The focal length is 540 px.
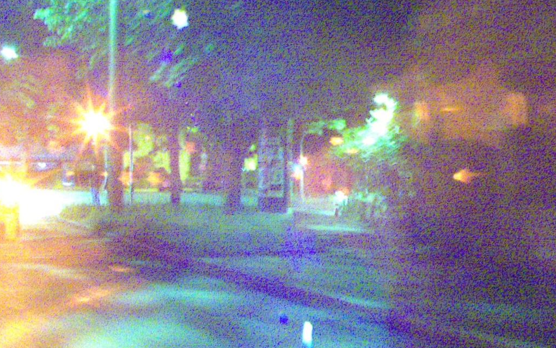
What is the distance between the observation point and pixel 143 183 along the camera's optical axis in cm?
6574

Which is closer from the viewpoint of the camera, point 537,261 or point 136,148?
point 537,261

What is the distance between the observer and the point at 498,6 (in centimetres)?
645

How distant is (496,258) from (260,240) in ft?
13.8

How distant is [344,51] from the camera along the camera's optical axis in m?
9.29

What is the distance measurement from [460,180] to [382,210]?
6.69 meters

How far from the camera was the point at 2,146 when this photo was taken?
36.9 meters

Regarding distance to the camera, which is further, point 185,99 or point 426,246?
point 185,99

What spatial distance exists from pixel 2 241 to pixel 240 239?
453cm

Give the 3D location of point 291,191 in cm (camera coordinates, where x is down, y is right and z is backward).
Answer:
(65, 42, -2108)

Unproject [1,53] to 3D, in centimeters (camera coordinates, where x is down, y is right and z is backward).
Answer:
(-775, -1826, -3355)

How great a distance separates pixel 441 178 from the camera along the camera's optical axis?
1484 centimetres

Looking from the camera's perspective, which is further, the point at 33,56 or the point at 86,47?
the point at 33,56

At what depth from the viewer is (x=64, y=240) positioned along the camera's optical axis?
39.0ft

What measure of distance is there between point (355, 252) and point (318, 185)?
44.5 metres

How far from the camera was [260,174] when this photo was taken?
195 ft

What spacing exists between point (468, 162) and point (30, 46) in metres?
31.2

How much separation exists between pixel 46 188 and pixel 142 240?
33.1 m

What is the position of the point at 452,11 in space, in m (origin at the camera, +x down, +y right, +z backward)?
(-1.72, 1.88, -6.15)

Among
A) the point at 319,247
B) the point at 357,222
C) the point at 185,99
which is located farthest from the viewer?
the point at 357,222

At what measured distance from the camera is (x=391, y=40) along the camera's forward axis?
9921 mm

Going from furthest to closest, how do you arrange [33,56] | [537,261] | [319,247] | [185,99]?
[33,56]
[185,99]
[319,247]
[537,261]

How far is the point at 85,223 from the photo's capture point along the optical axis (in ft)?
46.8
